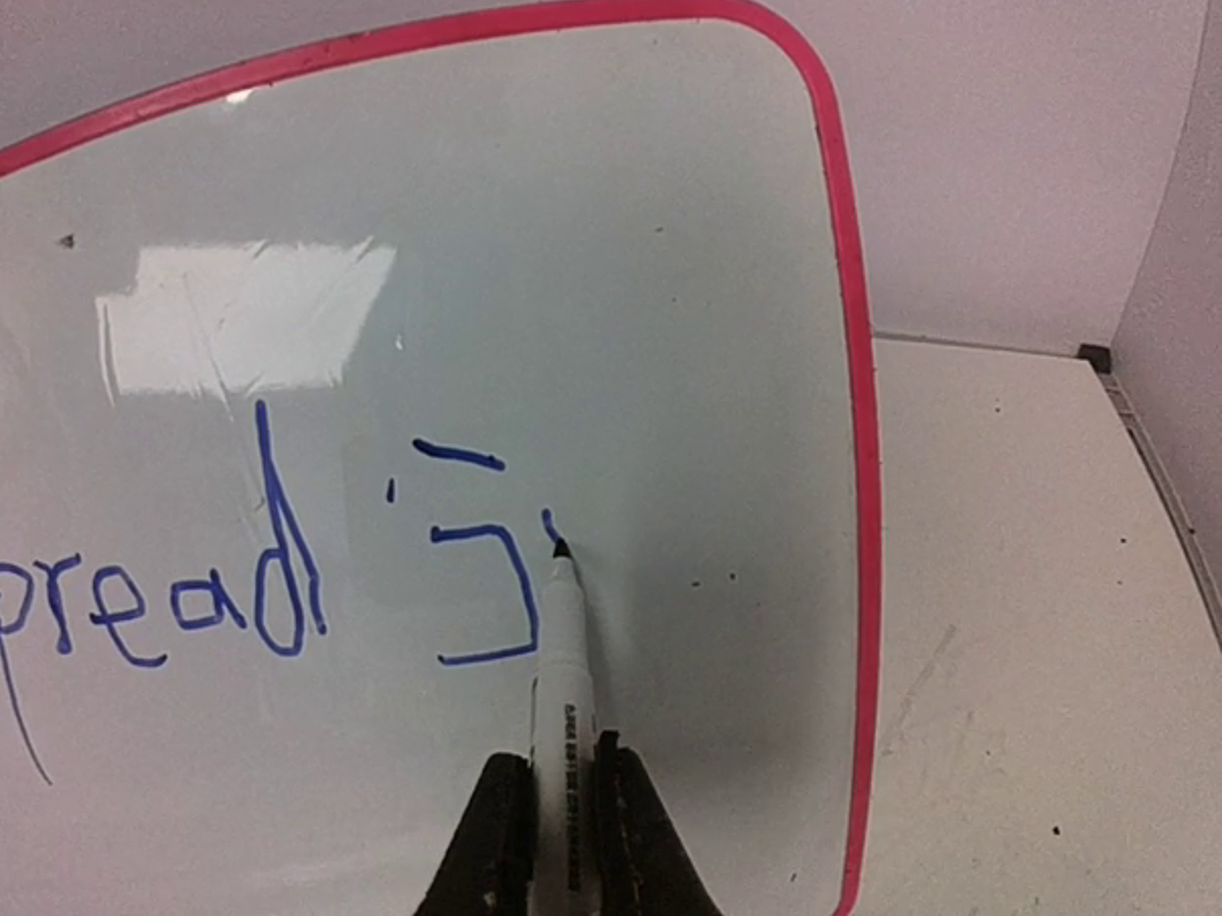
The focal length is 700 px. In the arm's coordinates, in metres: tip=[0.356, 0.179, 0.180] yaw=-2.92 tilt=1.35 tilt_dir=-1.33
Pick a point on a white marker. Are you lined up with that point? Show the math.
White marker: at (566, 880)
Where the gripper would land, going straight down: (574, 781)
Offset right in the picture ≈ -0.001 m
Offset up in the picture ≈ -0.018 m
Picture right, in the arm's axes = (cos(yaw), sin(yaw)) = (cos(-2.92), sin(-2.92)) = (-0.976, -0.220)
Picture up, in the arm's axes = (-sin(yaw), cos(yaw)) = (0.220, -0.976)
Move = offset right * picture right + offset up * picture up = -0.001 * (-0.976, -0.220) + (-0.018) * (0.220, -0.976) = (-0.003, 0.018) m
Target = tip + move = (0.356, 0.179) + (-0.003, 0.018) = (0.353, 0.197) m
Length of the move = sqrt((-0.003)^2 + 0.018^2) = 0.018 m
Lined up (within 0.02 m)? 0.018 < 0.02, so yes
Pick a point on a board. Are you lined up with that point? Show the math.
Board: at (311, 329)
Where the gripper would land, going straight down: (574, 781)
Offset right in the picture ≈ -0.046 m
Offset up in the picture ≈ 0.069 m
Picture right, in the arm's axes = (cos(yaw), sin(yaw)) = (cos(-2.92), sin(-2.92)) = (-0.976, -0.220)
Picture up, in the arm's axes = (-sin(yaw), cos(yaw)) = (0.220, -0.976)
Move = offset right * picture right + offset up * picture up = -0.046 * (-0.976, -0.220) + 0.069 * (0.220, -0.976) = (0.060, -0.057) m
Target = tip + move = (0.356, 0.179) + (0.060, -0.057) = (0.416, 0.122) m
Length of the move = sqrt(0.060^2 + (-0.057)^2) = 0.083 m
Lined up (within 0.02 m)? 0.083 >= 0.02, so no
